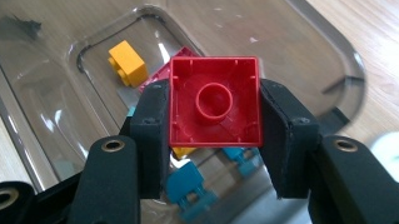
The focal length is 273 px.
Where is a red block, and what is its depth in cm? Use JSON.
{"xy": [214, 100], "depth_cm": 10.4}
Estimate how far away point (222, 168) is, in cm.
24.0
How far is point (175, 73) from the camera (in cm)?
10.8
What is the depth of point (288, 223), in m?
0.119
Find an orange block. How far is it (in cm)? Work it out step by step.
Pixel: (128, 63)
Endpoints: (117, 72), (140, 57)
Span in pixels = sqrt((140 - 117)^2 + (72 - 57)^2) = 27 px
Physical span: about 2.5 cm
Distance from the camera = focal length * physical span / span in pixels = 273 * 2.5 / 27 = 25.3 cm
